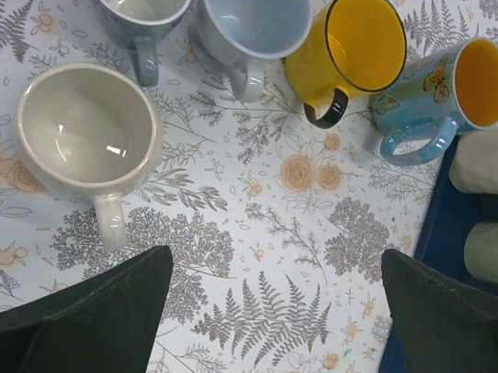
<question>Suppose a toy car drives from the handle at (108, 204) straight to the photo's left side. Does it have to cross the middle of the photo?</question>
<answer>no</answer>
<question>If a spotlight sweeping sideways lit the blue mug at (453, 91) first and then the handle, which way was it moving, right or left?</question>
<answer>left</answer>
<question>If this image were displayed mirrored, would the blue mug show up on the right or left half?</question>
<answer>left</answer>
<question>Which would you need a smaller bag to carry, the blue mug or the handle?</question>
<answer>the handle</answer>
